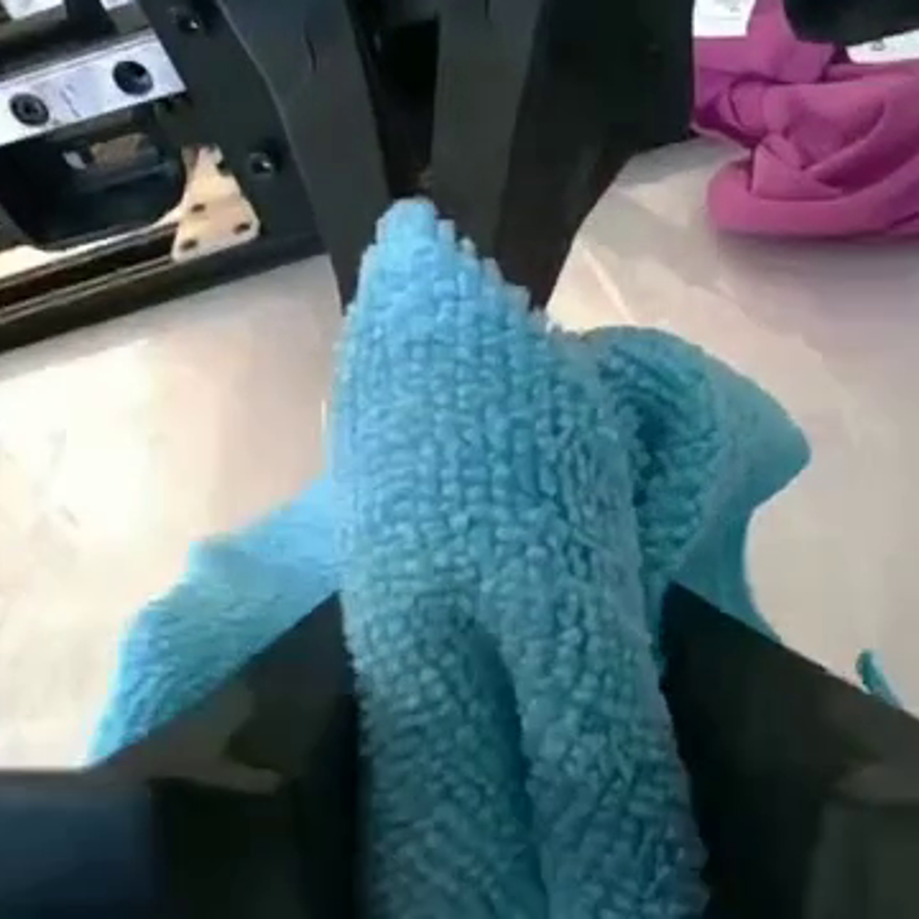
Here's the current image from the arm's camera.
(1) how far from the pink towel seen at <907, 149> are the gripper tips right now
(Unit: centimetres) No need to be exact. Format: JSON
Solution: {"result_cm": 26}
